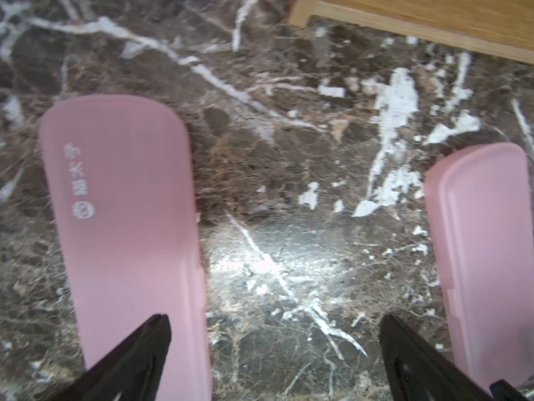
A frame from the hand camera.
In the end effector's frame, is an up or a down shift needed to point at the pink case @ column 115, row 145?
Up
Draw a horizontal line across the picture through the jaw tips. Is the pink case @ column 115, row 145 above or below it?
Above
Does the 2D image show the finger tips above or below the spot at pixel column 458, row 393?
Above
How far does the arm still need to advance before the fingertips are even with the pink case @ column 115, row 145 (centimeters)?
5.9 cm
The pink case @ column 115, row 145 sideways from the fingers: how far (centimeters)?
Left: 8.6 cm
